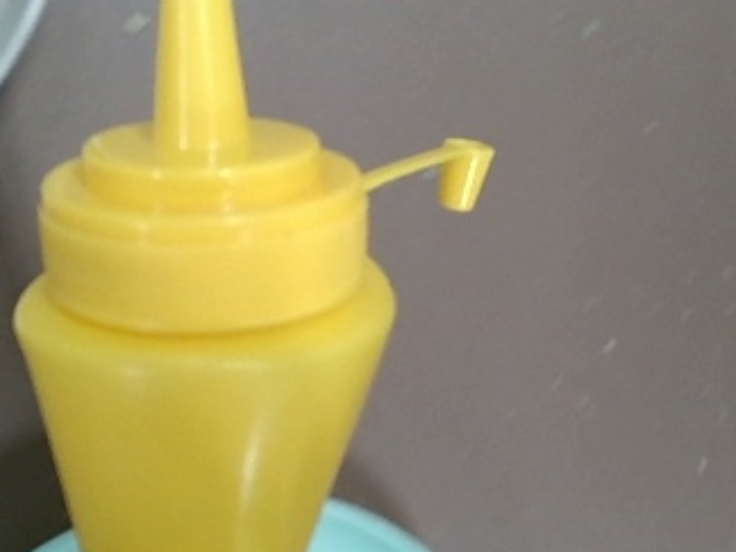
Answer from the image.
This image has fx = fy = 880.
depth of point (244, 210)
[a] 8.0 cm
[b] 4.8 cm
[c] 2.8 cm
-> a
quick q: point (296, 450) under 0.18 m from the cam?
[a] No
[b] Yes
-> b
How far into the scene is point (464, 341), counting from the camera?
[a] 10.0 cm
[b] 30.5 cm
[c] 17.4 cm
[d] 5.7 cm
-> b
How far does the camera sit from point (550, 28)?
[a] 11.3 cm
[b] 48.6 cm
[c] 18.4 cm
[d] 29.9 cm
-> d
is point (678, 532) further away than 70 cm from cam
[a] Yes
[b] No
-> b
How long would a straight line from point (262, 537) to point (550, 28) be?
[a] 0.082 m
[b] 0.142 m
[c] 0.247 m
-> c
